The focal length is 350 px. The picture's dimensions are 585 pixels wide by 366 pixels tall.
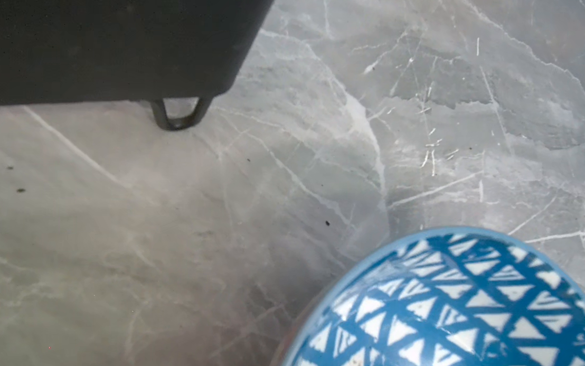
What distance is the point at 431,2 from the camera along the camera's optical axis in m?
0.217

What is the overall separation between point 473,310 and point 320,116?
94mm

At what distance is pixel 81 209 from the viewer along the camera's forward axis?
0.360 ft

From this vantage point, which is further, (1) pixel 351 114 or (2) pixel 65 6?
(1) pixel 351 114

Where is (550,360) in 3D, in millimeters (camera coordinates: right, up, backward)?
(88, -57, -123)

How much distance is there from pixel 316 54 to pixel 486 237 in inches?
4.08

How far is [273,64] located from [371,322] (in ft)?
0.348

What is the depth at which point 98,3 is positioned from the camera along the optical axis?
69mm

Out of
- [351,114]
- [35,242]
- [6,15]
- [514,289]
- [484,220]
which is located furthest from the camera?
[484,220]

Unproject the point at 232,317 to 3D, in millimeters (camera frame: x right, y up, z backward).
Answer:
(-22, -46, -122)

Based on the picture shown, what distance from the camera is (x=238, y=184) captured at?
0.448ft

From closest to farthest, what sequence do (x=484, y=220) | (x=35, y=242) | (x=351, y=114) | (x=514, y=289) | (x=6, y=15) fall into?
(x=6, y=15), (x=35, y=242), (x=514, y=289), (x=351, y=114), (x=484, y=220)

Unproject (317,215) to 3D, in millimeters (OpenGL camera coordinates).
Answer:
(10, -13, -149)

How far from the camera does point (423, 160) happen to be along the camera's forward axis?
185 millimetres

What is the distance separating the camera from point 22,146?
0.107 m

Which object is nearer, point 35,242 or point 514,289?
point 35,242

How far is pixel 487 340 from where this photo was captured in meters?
0.130

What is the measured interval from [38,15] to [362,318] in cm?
11.9

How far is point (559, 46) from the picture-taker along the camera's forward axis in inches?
10.63

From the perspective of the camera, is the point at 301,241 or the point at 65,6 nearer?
the point at 65,6

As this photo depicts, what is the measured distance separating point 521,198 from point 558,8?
0.153 meters

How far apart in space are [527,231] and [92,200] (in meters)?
0.221

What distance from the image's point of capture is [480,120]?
0.697ft
